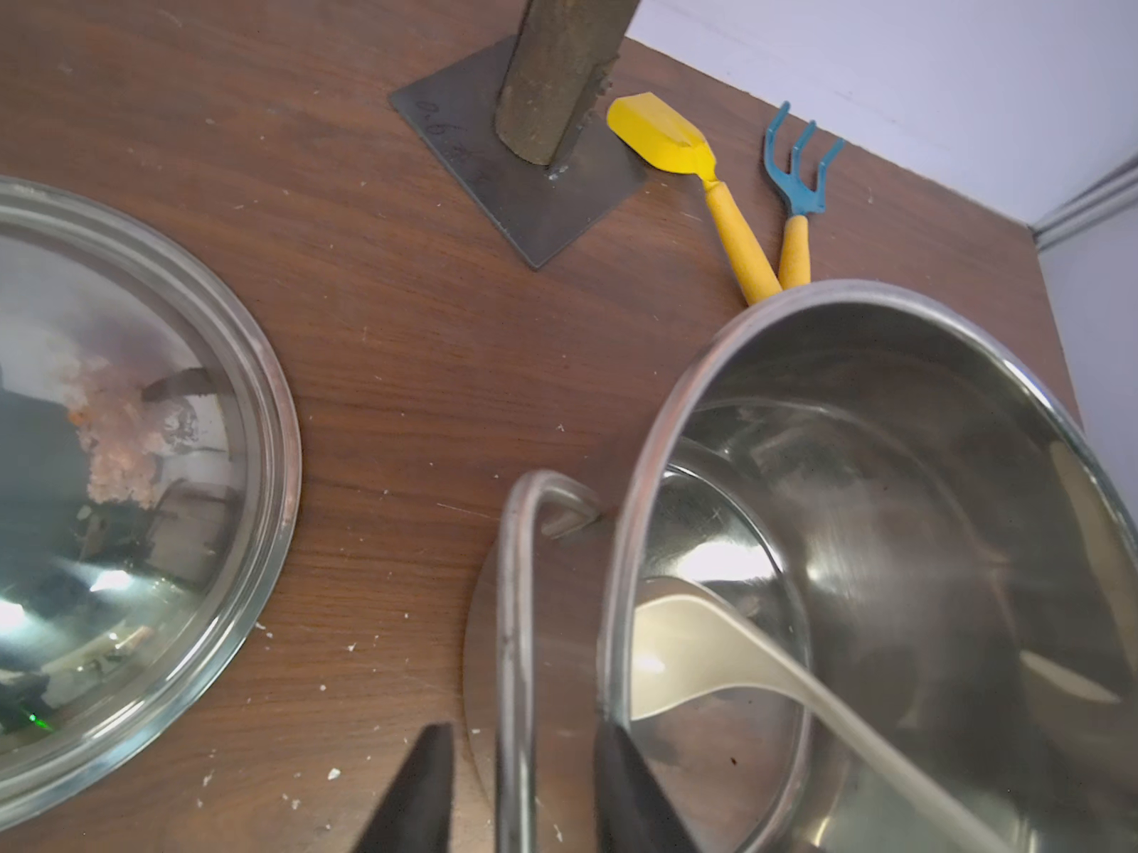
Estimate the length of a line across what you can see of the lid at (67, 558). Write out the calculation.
Actual size ≈ 26.7 cm
Edge pixels: (67, 194), (67, 795)
Size in pixels = 795 - 194 = 601 px
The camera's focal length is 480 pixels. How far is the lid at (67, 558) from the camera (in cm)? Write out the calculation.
Distance from the camera = focal length · actual size / size in pixels = 480 · 26.7 / 601 = 21.3 cm
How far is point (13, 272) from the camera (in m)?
0.233
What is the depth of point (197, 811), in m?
0.207
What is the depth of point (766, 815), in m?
0.279
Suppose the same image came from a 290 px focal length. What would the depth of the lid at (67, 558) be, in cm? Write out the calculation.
Distance from the camera = focal length · actual size / size in pixels = 290 · 26.7 / 601 = 12.9 cm
